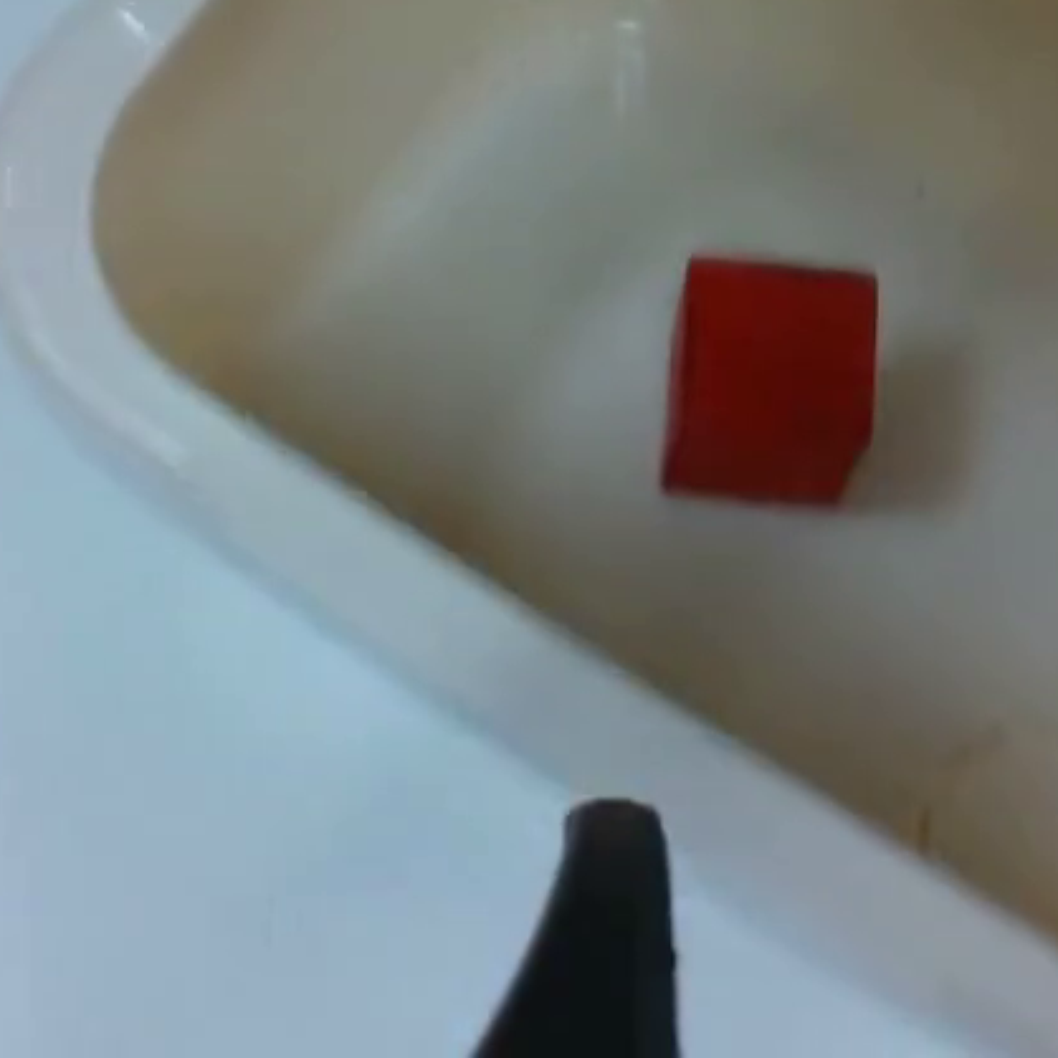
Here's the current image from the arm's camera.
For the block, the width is 0.05 m.
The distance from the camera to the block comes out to 0.39 m.
